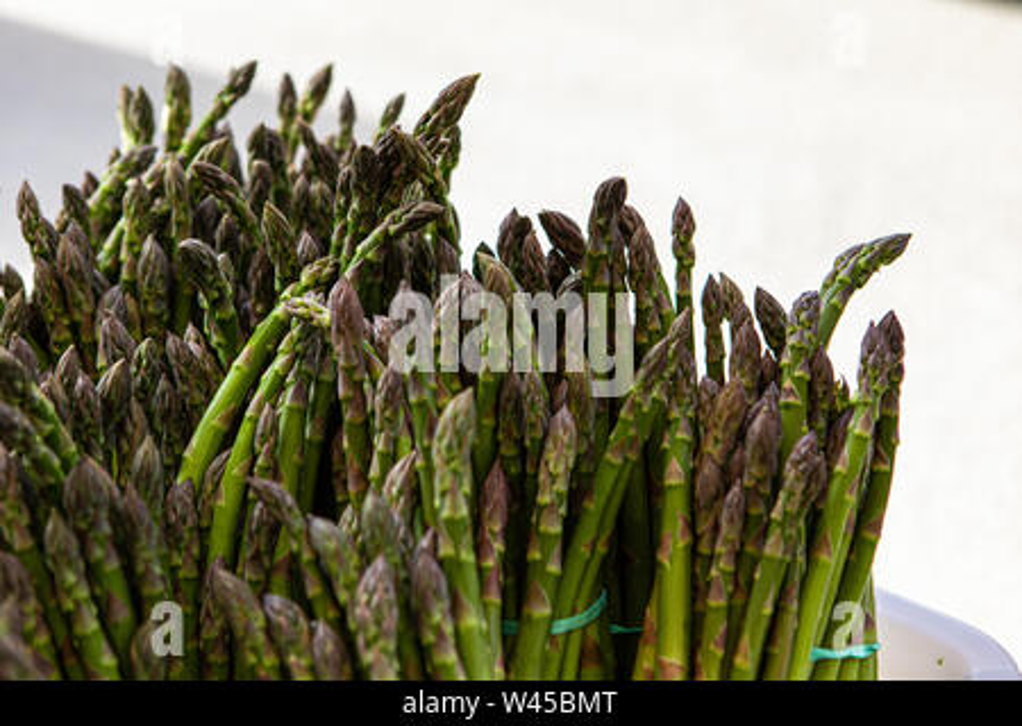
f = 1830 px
the green asparagus stalk at pixel (839, 507) width estimate ... 1.1 centimetres
depth to the elastic band around bundle at pixel (566, 620) ... 70.8 centimetres
width of the elastic band around bundle at pixel (566, 620) ... 0.5 centimetres
